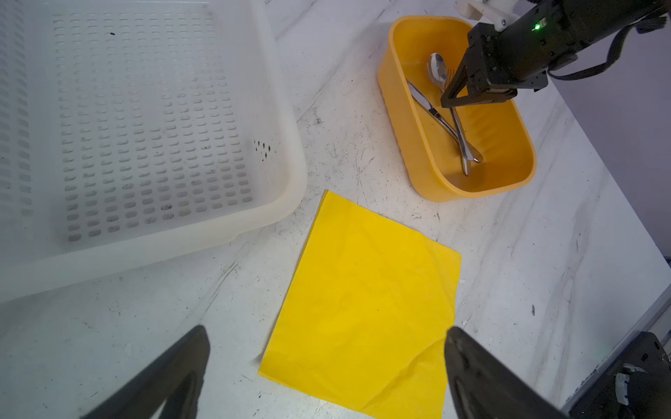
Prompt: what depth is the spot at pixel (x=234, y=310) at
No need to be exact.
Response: It's about 24 centimeters away.

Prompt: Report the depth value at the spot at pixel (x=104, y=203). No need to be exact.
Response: Somewhere near 23 centimeters.

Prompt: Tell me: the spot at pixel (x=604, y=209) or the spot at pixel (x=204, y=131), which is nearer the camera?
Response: the spot at pixel (x=204, y=131)

